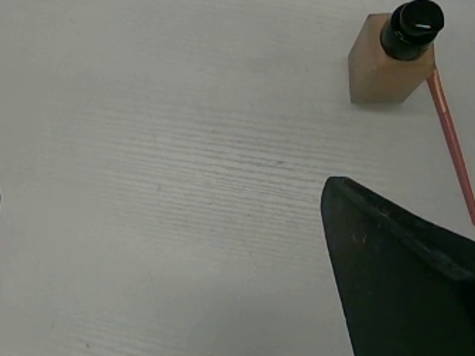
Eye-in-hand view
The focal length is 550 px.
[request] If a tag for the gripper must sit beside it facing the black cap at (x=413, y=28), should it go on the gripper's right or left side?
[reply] right
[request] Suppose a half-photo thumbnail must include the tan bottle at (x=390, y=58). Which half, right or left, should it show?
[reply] right
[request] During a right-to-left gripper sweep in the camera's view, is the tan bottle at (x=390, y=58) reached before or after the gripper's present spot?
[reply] before
